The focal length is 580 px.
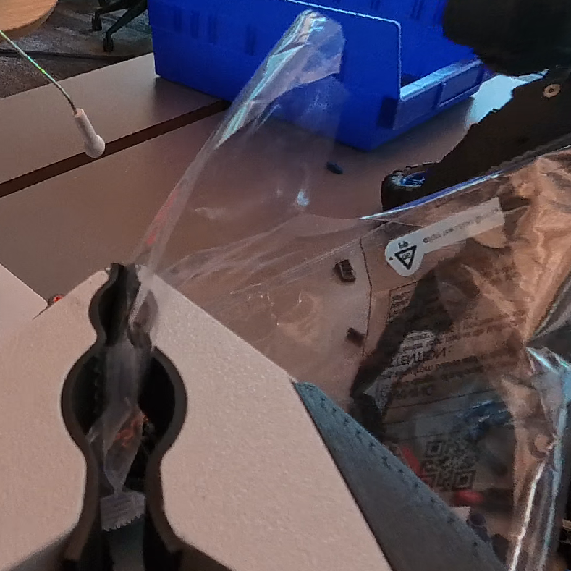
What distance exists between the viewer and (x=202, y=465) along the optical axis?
7.8cm

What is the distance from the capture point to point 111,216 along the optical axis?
41.4cm

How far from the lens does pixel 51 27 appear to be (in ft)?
10.241

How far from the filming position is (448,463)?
0.164 meters

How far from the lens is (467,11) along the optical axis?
21.9 centimetres

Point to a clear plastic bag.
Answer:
[485,315]

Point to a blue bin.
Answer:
(297, 15)

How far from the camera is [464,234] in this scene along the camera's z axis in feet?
0.602

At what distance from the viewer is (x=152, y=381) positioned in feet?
0.329
